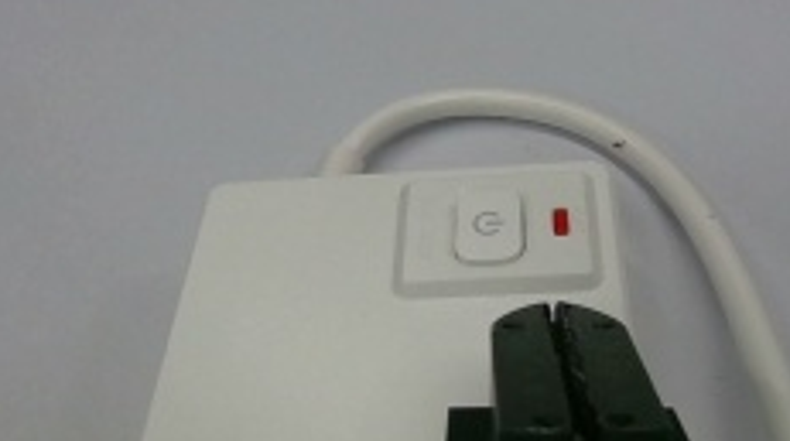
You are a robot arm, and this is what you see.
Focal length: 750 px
Edge to edge, the switch at (x=490, y=206) spans 12 millimetres.
